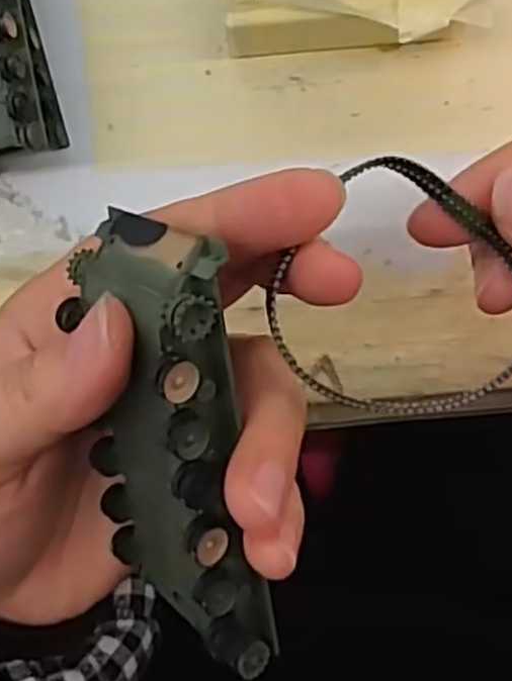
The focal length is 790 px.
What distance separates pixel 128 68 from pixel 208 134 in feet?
0.13

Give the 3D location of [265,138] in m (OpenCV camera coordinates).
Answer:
(0.003, -0.072, 0.275)

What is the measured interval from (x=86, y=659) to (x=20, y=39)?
0.18 meters

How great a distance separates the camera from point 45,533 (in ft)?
0.66

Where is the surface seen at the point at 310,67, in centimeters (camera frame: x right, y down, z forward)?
(1.9, -9.8, 27.2)

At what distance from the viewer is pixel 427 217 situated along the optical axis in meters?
0.18

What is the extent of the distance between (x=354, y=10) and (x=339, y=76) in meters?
0.03

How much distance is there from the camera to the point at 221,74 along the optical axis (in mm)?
275

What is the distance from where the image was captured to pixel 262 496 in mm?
152

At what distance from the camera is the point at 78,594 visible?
21.7cm

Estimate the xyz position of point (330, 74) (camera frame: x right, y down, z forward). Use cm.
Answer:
(2.7, -9.5, 27.2)

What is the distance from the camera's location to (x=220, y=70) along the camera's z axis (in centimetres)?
27.5

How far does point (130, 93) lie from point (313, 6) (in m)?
0.08

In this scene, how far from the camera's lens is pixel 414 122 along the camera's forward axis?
0.889 feet

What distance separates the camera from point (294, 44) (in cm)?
24.8

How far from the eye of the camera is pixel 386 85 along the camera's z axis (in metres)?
0.27
